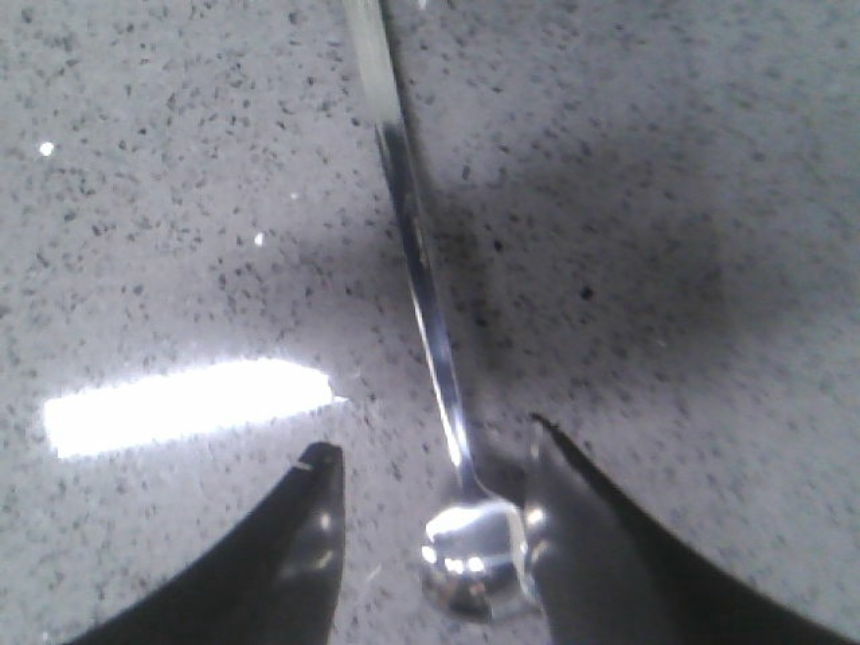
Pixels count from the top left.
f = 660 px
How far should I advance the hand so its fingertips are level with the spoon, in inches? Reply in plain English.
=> Roughly 2.1 inches.
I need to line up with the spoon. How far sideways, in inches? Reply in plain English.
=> Best guess: 0.4 inches right.
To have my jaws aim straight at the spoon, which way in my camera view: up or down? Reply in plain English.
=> The gripper should go down.
